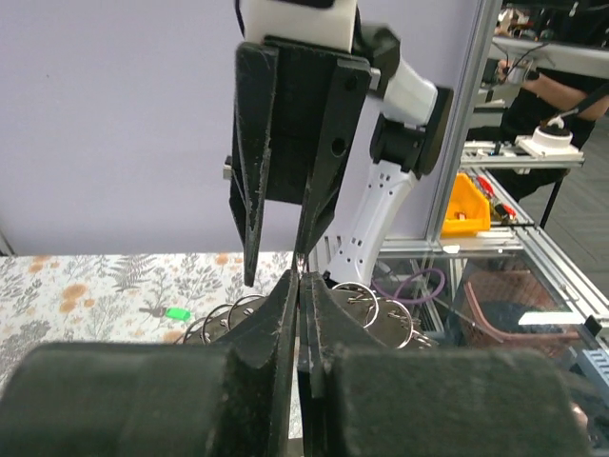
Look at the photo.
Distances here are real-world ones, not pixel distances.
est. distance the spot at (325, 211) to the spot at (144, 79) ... 60.1 cm.
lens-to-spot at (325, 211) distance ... 24.4 cm.
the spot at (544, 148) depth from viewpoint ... 122.9 cm.
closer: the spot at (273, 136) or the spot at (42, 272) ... The spot at (273, 136).
